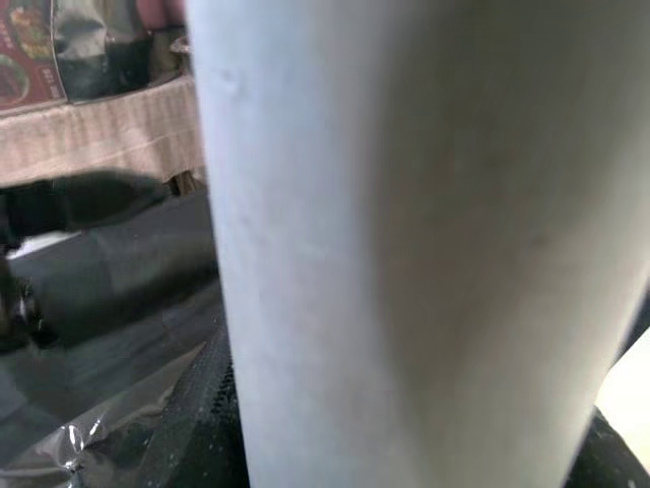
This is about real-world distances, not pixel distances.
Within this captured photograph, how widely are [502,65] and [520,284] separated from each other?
0.080 feet

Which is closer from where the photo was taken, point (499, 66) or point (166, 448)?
point (499, 66)

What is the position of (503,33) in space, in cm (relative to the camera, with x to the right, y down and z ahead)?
(1.7, -1.9, 3.8)

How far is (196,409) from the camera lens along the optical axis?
64 millimetres

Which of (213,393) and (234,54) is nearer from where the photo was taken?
(234,54)

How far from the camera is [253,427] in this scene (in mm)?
62

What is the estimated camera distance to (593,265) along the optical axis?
49mm

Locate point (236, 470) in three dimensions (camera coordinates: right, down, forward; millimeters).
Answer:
(-14, 36, 63)

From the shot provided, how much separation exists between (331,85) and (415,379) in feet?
0.124

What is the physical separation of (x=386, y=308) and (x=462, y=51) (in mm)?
29

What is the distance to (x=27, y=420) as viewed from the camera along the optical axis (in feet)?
0.722

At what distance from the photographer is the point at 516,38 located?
39mm

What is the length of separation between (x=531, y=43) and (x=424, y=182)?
1.6 centimetres

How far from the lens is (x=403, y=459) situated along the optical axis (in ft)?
0.194

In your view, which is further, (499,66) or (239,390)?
(239,390)

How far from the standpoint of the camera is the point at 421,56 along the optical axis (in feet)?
0.129

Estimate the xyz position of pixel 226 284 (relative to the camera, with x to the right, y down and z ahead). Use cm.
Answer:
(-1.5, 0.7, 6.0)

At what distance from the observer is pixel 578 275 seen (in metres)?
0.049

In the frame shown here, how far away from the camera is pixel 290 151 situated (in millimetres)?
46
